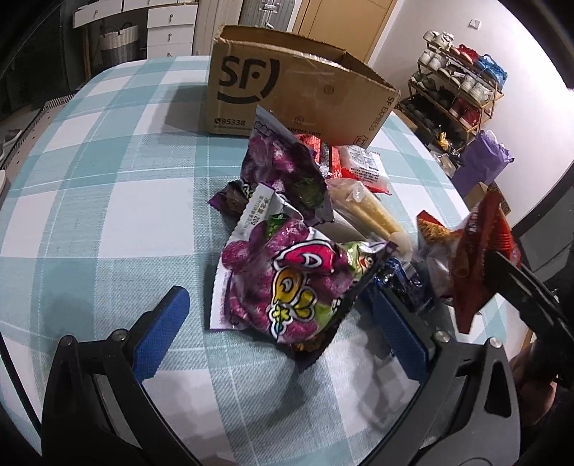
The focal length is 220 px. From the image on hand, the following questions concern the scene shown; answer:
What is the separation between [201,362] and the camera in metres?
0.13

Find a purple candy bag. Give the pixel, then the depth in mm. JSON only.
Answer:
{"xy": [287, 283], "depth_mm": 131}

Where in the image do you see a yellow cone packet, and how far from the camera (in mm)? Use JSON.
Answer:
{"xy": [366, 212], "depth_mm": 154}

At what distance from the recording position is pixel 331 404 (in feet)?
0.42

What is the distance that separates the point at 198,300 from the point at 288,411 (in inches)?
4.32

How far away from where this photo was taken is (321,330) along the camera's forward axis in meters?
0.13

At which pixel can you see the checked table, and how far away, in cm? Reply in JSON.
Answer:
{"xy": [108, 179], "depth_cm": 18.3}

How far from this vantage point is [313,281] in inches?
4.98

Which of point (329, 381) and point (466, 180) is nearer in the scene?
point (329, 381)

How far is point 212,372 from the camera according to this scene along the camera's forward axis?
125mm

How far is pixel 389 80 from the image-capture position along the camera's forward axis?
2156 mm

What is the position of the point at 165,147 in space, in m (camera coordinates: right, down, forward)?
(-0.140, -0.095, 0.229)

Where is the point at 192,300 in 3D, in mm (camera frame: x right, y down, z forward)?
(-67, 56, 151)

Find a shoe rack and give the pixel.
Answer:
(456, 93)

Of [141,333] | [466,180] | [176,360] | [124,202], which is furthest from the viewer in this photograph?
[466,180]

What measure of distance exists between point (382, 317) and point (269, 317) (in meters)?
0.07

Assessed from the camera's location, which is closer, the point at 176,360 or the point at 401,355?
the point at 401,355

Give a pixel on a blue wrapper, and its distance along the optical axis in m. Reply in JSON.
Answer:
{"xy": [402, 283], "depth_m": 0.169}

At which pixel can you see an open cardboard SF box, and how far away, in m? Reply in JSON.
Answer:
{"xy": [287, 97], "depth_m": 0.226}

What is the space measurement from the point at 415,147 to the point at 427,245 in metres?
0.37

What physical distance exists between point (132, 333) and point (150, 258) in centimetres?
10.9

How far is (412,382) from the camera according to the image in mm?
147

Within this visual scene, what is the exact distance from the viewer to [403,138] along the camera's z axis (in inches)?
17.06
